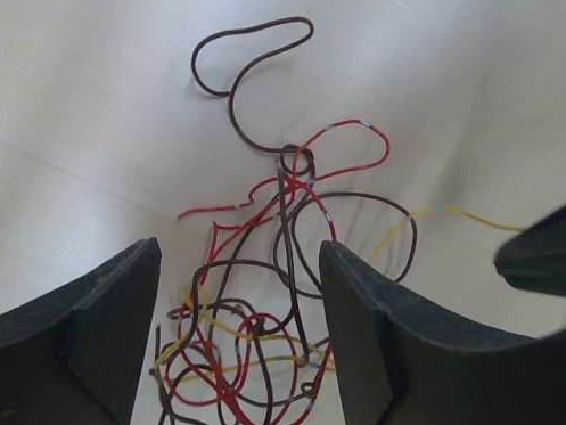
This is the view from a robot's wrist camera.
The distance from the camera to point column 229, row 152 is 19.6 cm.
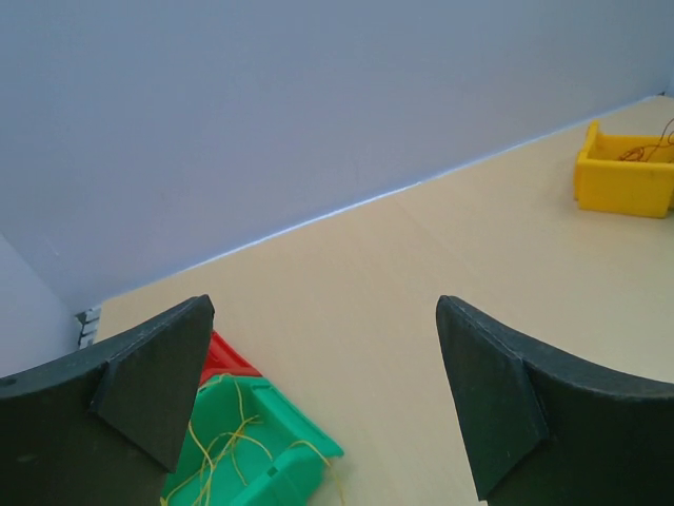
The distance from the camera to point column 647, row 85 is 80.6 cm.
